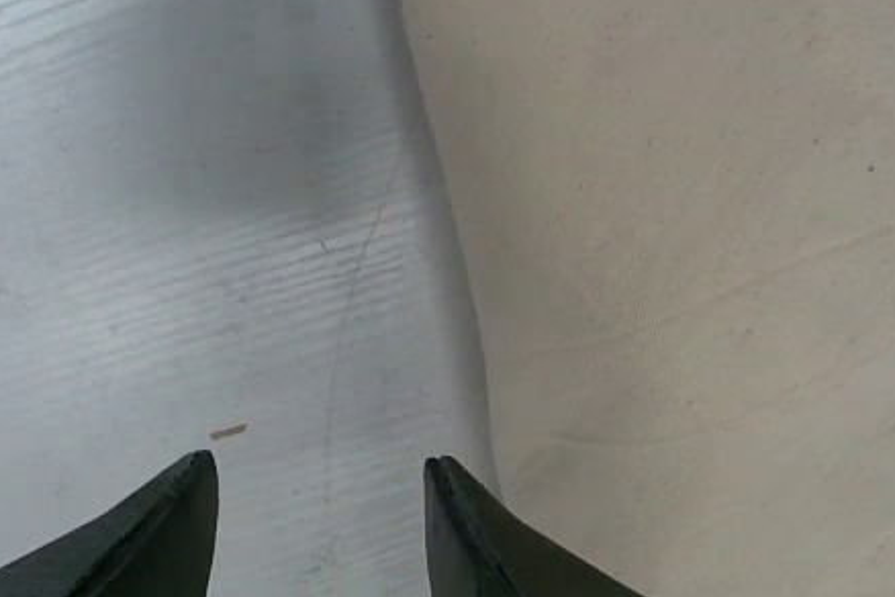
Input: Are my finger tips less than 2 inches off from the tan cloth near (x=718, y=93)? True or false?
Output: False.
